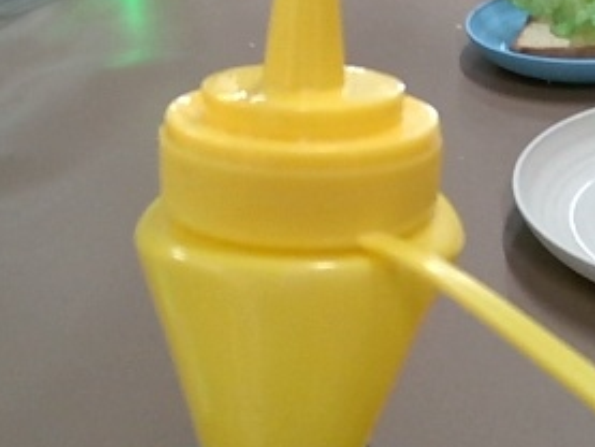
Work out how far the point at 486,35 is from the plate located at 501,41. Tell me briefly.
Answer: 1.8 cm or so.
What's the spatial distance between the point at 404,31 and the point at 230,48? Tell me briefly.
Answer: About 16.1 cm apart.
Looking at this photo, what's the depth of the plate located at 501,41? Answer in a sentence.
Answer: It's 63.3 cm away.
